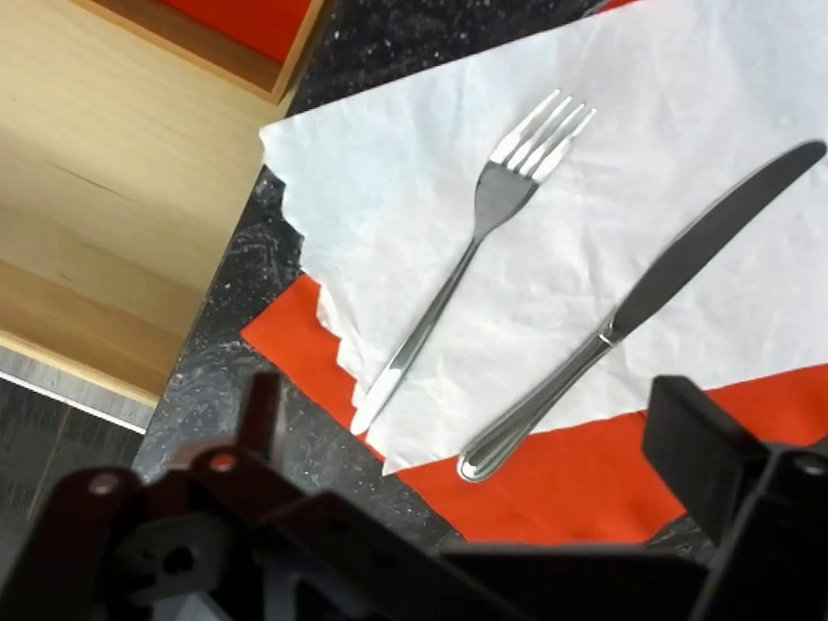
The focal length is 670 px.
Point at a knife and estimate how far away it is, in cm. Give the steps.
Position in the image: (710, 232)
Opposite edges: (460, 475), (806, 143)
Span in pixels = sqrt((806 - 460)**2 + (475 - 143)**2) = 480 px
Physical span ~ 22.7 cm
Distance from the camera = focal length * physical span / span in pixels = 670 * 22.7 / 480 = 31.7 cm
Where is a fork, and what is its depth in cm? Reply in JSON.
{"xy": [527, 157], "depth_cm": 29.9}
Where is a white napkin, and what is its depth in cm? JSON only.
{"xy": [706, 76], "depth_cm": 28.2}
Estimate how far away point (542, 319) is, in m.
0.33
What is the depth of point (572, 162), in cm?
30.0
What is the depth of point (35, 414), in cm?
146.3
